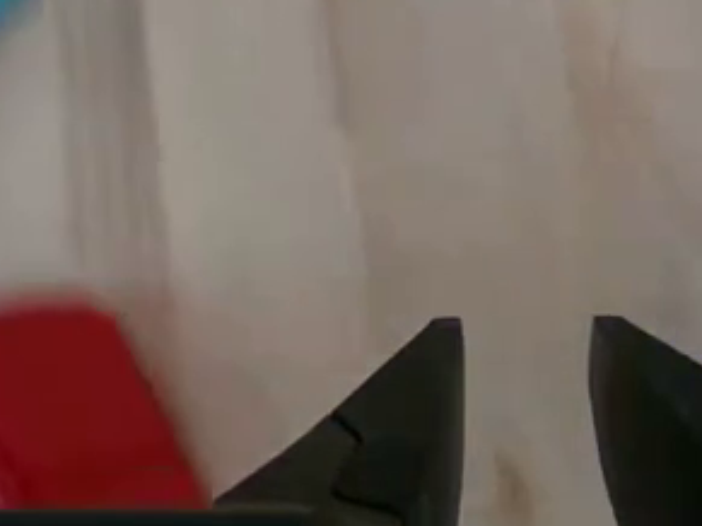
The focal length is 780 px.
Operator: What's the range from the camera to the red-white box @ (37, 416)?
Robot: 6.2 in.
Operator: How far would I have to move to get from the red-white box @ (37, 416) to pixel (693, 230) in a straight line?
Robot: About 5.1 in.
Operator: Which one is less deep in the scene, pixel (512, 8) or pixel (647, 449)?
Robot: Going with pixel (647, 449).
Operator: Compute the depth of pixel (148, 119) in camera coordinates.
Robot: 7.3 in or so.
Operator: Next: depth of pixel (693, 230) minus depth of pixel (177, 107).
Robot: Close to -1.7 in.
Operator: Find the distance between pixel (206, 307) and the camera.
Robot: 7.1 in.
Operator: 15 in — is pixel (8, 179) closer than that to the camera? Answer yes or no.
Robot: Yes
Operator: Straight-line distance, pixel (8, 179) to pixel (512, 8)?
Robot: ~5.1 in
